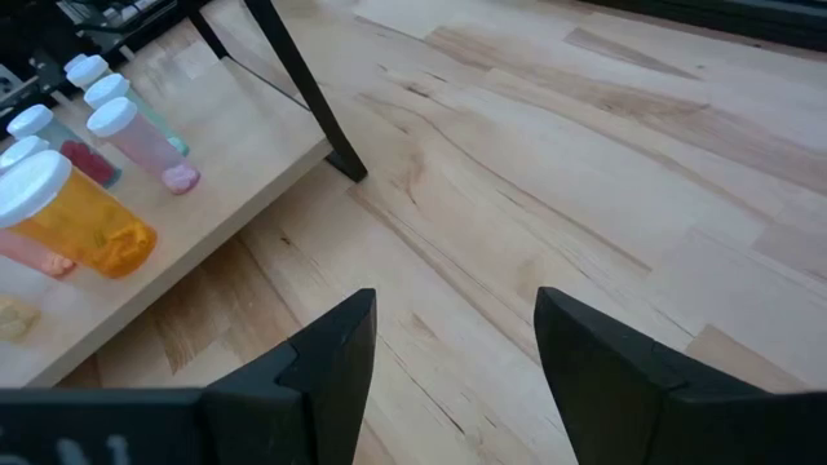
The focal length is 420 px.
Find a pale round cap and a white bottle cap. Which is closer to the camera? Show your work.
Pale round cap: at (32, 120), depth ≈ 26.8 cm
White bottle cap: at (113, 116), depth ≈ 23.5 cm
Comparison: 23.5 < 26.8
Answer: white bottle cap
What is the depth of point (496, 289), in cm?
21.9
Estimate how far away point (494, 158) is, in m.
0.271
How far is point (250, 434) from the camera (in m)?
0.046
